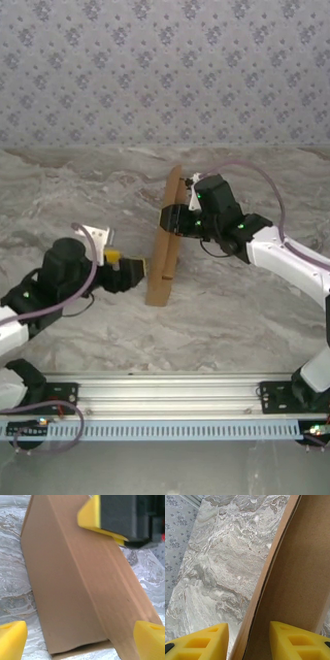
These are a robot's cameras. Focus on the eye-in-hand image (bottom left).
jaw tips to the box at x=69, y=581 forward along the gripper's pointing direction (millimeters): 84
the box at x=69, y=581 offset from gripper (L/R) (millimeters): 13 to the left
